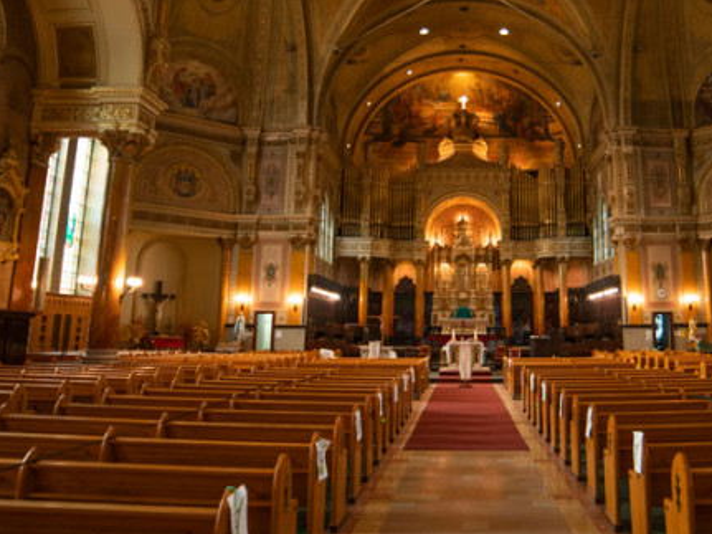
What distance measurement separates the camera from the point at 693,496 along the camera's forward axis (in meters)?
2.73

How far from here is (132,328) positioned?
72.2ft

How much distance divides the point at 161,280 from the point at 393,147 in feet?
49.7

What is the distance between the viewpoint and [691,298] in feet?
68.3

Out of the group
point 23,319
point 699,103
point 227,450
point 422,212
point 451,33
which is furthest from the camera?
point 422,212

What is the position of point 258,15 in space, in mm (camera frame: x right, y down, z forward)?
(-3283, -8885, 22916)

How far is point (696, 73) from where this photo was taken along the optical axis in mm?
20822

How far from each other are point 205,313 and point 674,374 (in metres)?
17.9

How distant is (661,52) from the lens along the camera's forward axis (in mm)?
21330

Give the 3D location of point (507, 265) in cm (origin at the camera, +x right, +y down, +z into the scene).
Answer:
(804, -12, 3294)

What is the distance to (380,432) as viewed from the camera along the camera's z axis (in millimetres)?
7039

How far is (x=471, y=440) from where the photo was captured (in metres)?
8.13

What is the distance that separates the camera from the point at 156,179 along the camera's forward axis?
2217 cm

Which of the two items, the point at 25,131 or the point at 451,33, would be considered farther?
the point at 451,33

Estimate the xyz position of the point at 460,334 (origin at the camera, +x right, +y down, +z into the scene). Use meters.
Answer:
(4.76, 2.93, 28.57)

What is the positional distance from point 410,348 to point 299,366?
16.1 meters

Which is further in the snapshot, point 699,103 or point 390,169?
point 390,169

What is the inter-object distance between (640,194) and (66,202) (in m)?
17.8

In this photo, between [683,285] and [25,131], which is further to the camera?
[683,285]

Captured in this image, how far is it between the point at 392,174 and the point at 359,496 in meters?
29.2

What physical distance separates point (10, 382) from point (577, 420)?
569 cm

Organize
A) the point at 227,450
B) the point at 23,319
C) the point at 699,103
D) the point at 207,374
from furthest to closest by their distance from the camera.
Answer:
the point at 699,103 > the point at 23,319 > the point at 207,374 > the point at 227,450

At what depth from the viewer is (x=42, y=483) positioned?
9.87 ft
